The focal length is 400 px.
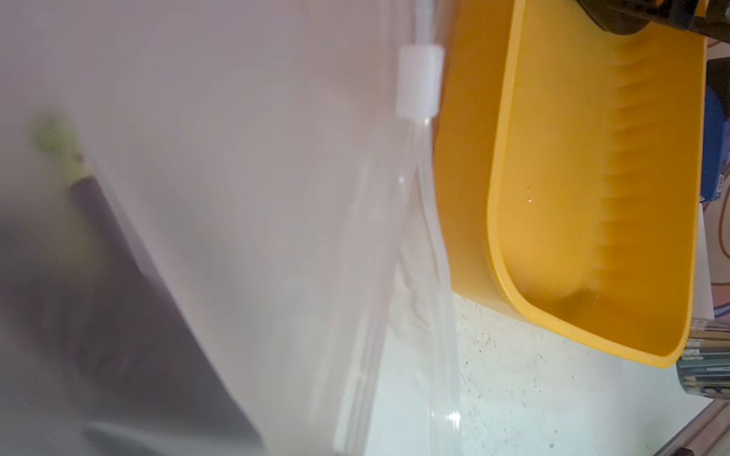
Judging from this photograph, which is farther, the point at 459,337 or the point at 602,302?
the point at 602,302

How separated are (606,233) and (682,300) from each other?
0.254ft

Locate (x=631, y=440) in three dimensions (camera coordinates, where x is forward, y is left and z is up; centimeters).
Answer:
(41.6, -26.2, -19.8)

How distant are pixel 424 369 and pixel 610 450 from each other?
25.5 cm

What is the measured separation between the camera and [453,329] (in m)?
0.28

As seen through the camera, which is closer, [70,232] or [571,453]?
[70,232]

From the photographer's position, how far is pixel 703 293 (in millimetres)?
539

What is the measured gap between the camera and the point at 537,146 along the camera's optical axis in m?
0.35

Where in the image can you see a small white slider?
(419, 81)

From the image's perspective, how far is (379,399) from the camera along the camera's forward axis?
242 mm

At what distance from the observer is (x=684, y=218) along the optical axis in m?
0.35

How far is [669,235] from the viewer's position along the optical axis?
1.178 feet

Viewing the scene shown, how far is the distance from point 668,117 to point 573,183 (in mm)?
94

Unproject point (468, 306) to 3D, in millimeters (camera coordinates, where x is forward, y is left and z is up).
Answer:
(296, -73, -54)

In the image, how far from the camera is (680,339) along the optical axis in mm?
322

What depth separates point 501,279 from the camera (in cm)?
22.9

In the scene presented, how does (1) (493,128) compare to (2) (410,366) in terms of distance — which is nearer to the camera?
(1) (493,128)
